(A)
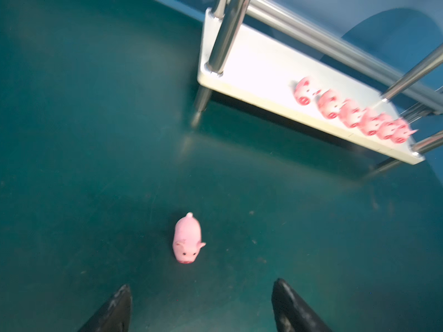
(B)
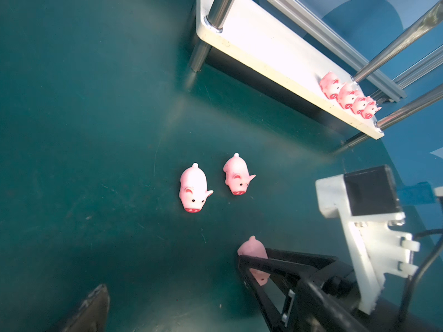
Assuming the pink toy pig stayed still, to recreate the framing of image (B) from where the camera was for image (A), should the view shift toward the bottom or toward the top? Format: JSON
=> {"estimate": "toward the bottom"}
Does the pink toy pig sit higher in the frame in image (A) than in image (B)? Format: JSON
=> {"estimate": "no"}
